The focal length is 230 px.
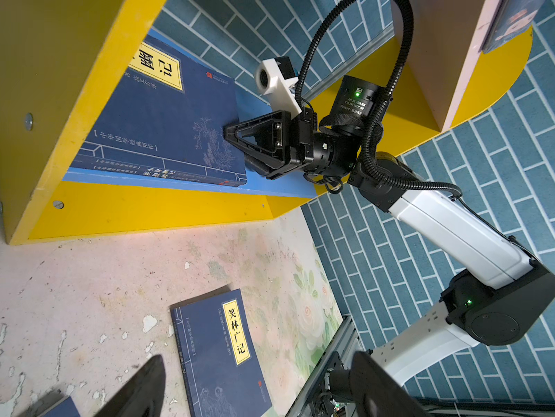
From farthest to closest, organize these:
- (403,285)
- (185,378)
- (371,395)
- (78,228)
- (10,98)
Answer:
(403,285)
(185,378)
(78,228)
(10,98)
(371,395)

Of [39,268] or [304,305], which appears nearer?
[39,268]

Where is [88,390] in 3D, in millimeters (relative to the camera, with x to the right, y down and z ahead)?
(-197, 176, 212)

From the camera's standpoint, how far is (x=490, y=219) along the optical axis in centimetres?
66.3

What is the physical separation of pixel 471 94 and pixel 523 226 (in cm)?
40.4

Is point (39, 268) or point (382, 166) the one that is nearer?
point (39, 268)

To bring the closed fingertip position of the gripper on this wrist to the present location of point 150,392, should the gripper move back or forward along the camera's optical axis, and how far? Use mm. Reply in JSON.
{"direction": "back", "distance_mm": 21}

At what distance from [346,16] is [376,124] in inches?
19.44

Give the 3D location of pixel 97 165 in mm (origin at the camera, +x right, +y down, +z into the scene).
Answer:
(-134, -29, 164)

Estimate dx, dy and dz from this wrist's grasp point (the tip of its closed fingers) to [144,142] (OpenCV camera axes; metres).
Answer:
(-0.104, -0.109, 0.103)

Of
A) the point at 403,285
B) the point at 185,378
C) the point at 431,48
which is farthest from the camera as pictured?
the point at 403,285

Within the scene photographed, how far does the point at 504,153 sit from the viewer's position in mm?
650

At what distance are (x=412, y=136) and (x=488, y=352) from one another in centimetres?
63.6

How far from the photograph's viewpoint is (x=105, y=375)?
8.96 inches

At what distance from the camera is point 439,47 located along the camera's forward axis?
29.7cm

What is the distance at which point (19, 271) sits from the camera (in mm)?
207

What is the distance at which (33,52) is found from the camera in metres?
0.14

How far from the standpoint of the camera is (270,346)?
454 millimetres

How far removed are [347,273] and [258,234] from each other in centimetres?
43.2

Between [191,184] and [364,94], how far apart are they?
22.8cm

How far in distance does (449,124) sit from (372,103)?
8.31 inches

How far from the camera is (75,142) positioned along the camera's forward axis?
5.24 inches

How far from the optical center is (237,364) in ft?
1.17

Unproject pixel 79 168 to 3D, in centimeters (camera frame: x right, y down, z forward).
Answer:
(-14.4, -2.7, 15.9)

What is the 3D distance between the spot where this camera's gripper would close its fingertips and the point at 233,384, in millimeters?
321

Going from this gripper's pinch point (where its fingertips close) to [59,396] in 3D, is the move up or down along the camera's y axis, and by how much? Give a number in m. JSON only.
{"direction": "down", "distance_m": 0.110}
